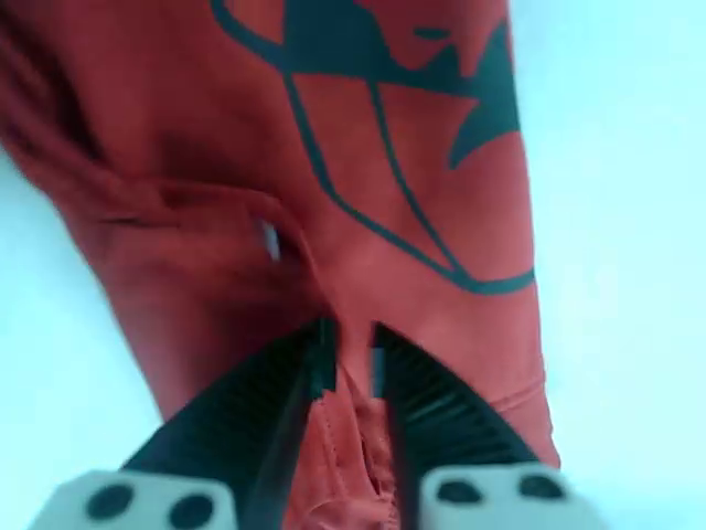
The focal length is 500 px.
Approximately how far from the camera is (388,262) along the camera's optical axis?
0.142m

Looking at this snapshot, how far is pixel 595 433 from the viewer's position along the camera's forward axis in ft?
0.588

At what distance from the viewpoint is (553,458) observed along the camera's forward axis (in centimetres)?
17.9

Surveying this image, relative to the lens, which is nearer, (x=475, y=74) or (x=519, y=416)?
(x=475, y=74)

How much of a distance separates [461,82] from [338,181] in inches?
1.57

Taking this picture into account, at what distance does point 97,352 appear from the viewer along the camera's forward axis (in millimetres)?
162

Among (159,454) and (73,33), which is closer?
(159,454)

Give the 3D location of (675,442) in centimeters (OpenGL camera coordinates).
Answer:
(11.3, -6.4, -18.1)

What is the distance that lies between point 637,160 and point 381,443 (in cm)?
11.4

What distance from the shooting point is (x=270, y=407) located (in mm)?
98

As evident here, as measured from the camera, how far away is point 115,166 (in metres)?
0.130

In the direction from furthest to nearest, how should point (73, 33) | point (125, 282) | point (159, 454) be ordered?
point (125, 282)
point (73, 33)
point (159, 454)

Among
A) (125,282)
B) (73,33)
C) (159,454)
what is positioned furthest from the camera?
(125,282)

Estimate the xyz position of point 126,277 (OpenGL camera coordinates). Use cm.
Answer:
(-6.7, -0.3, -14.1)

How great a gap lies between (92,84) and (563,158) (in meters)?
0.124

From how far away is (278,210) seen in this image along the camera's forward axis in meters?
0.135

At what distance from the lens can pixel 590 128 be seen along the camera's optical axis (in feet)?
0.444

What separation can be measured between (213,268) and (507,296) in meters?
0.086

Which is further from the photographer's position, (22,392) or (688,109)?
(22,392)

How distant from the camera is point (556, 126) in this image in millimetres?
135

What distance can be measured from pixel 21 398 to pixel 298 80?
14.3cm

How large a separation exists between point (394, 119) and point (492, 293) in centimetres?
5.7

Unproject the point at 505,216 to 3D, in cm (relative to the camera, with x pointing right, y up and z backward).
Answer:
(3.9, 1.3, -13.7)
